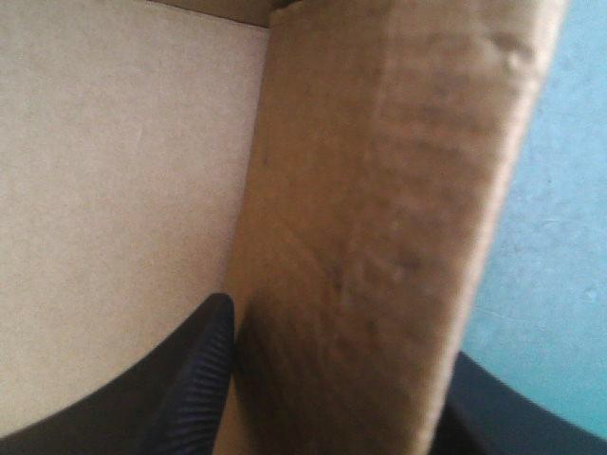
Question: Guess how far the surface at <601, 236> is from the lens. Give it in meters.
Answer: about 0.153 m

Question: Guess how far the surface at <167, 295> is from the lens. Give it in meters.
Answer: about 0.165 m

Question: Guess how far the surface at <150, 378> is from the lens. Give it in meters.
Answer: about 0.079 m

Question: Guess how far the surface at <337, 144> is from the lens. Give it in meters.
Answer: about 0.092 m

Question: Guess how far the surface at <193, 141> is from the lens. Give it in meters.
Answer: about 0.156 m

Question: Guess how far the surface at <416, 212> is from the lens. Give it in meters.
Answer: about 0.071 m

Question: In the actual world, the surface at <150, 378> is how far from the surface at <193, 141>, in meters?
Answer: about 0.093 m

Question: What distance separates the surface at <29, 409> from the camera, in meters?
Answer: about 0.176 m

